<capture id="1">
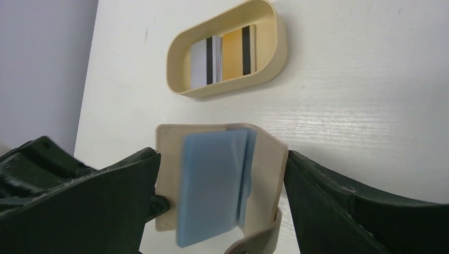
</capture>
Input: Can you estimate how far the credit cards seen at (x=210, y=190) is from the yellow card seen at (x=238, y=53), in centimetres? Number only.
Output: 22.0
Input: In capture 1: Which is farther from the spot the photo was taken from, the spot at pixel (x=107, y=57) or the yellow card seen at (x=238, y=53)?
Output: spot at pixel (x=107, y=57)
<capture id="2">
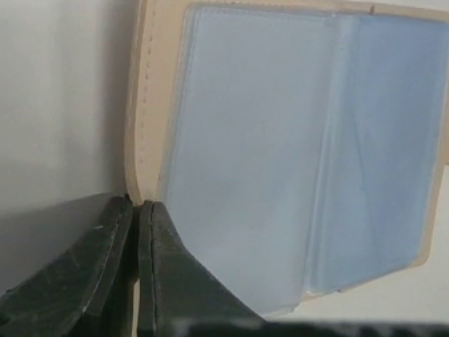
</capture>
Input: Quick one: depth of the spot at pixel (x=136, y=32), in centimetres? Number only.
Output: 14.0
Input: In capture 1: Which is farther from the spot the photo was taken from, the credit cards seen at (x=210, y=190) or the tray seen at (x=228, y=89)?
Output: tray
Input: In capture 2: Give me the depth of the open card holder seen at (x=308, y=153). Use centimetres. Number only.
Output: 19.1
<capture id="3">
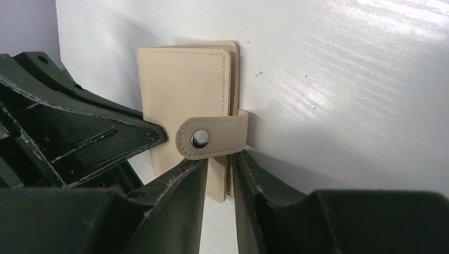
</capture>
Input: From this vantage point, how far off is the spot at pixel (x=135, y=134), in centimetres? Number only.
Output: 17.1
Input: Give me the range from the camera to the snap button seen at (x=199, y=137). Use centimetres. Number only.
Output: 11.4
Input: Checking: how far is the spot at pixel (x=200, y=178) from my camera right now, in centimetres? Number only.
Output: 12.5
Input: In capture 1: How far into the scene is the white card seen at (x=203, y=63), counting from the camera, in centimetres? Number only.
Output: 36.5
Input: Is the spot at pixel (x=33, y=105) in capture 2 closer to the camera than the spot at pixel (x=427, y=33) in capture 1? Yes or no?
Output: Yes
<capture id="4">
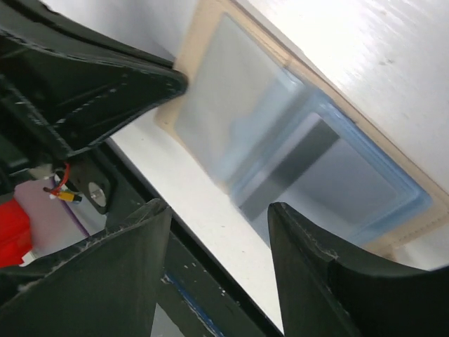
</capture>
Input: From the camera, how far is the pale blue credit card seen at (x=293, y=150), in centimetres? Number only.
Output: 16.7
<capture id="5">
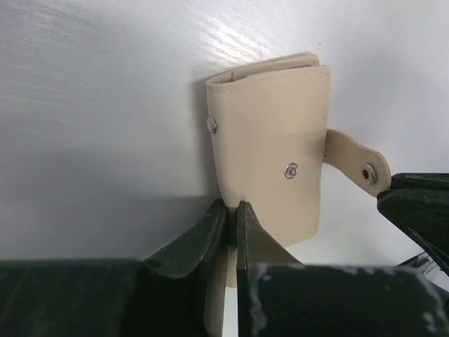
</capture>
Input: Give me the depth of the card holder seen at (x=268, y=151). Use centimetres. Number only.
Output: 14.5
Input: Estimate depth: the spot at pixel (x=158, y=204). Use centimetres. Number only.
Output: 13.2
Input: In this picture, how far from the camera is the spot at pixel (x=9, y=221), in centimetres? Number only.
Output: 9.9
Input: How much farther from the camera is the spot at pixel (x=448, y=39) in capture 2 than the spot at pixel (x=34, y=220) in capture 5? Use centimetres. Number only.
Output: 12.2
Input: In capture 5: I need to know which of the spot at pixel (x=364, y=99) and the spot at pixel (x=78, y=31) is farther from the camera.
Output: spot at pixel (x=364, y=99)
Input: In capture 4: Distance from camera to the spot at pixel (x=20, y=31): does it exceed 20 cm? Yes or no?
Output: No
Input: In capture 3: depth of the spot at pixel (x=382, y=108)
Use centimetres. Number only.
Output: 9.2
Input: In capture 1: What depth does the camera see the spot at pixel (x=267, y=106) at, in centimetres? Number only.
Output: 30.2
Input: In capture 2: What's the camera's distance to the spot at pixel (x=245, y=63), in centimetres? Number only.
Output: 16.4
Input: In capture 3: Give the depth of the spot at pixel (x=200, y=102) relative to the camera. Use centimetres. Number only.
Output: 14.6
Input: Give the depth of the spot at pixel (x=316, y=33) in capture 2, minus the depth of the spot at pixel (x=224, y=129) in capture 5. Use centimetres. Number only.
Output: 5.5
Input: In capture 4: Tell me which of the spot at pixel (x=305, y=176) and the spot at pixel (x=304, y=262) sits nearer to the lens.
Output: spot at pixel (x=304, y=262)
